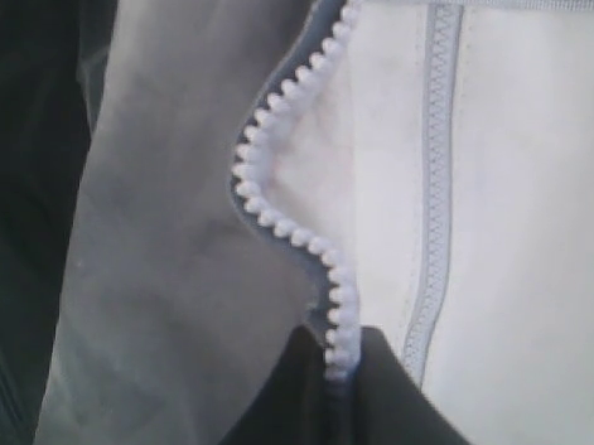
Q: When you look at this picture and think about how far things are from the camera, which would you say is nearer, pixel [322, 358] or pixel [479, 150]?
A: pixel [322, 358]
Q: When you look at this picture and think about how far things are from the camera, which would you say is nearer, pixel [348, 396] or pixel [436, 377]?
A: pixel [348, 396]
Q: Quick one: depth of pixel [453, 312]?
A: 20.8 cm
